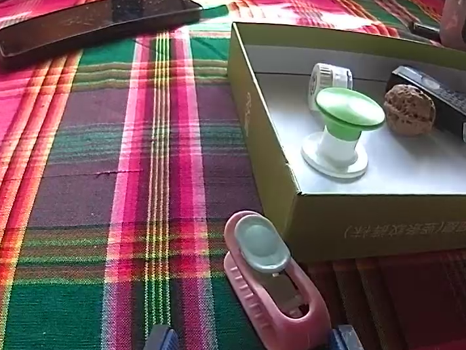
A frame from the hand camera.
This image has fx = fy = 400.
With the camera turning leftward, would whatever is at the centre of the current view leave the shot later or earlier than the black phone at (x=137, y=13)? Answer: earlier
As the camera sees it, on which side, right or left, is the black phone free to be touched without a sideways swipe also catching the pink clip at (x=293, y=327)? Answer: left
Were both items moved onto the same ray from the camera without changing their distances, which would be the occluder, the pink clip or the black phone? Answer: the pink clip
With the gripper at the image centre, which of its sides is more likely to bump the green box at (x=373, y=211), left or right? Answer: right
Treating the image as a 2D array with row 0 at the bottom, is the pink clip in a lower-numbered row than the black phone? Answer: yes
